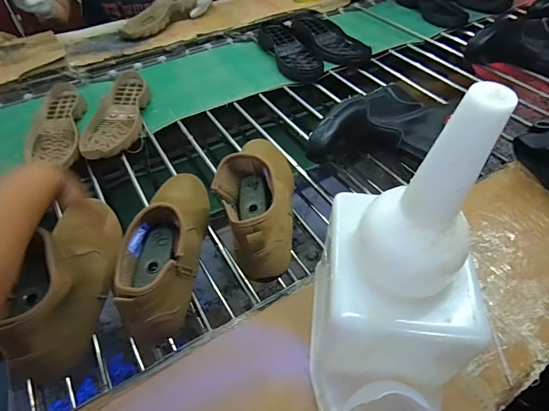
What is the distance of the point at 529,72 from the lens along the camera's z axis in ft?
3.09

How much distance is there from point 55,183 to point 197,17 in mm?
894

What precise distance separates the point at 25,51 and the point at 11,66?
0.236ft

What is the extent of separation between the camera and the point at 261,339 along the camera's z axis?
16.77 inches

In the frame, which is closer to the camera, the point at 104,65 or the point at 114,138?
the point at 114,138

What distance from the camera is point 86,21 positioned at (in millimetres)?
1237

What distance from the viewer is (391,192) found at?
0.30m

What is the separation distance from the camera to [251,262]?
47.8 cm

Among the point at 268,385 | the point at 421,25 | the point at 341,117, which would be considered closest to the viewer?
the point at 268,385

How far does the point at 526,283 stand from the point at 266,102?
0.63m

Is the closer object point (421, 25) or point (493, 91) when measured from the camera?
point (493, 91)

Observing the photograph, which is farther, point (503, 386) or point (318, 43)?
point (318, 43)

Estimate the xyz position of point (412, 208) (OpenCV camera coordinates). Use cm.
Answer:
(10.0, 0.2, 26.0)

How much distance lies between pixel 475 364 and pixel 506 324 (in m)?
0.07

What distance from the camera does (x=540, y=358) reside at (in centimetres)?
42.0

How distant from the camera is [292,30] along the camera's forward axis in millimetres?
1033

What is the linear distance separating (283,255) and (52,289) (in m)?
0.28

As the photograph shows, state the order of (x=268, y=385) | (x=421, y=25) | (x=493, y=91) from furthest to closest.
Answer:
(x=421, y=25), (x=268, y=385), (x=493, y=91)

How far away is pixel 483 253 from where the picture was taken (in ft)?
1.67

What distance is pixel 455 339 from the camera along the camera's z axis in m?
0.28

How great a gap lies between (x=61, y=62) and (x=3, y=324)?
773 mm

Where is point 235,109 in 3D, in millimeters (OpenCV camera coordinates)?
(-94, -229, 863)

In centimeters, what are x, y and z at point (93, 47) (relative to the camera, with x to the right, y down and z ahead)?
(-48.9, -42.7, 97.2)
